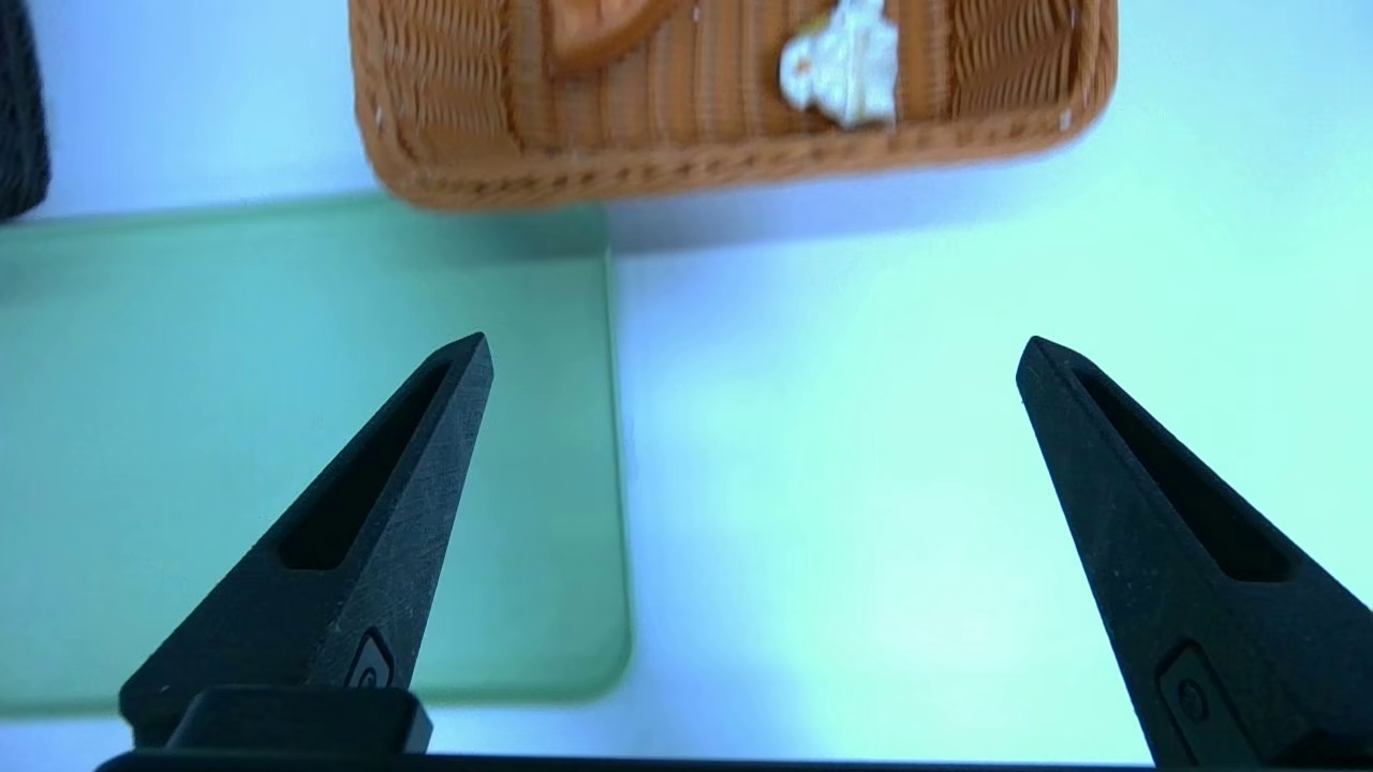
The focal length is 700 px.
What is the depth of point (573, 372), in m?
0.361
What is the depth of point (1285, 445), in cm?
33.5
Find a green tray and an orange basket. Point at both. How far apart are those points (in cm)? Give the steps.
Green tray: at (217, 333), depth ≈ 37.6 cm
Orange basket: at (488, 135), depth ≈ 33.4 cm
Offset across the image ≈ 18.5 cm
Depth offset = 37.6 − 33.4 = 4.2 cm
Total distance = √(offset across the image² + depth offset²) = √(18.5² + 4.2²) = 19.0 cm
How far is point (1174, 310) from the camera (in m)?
0.340
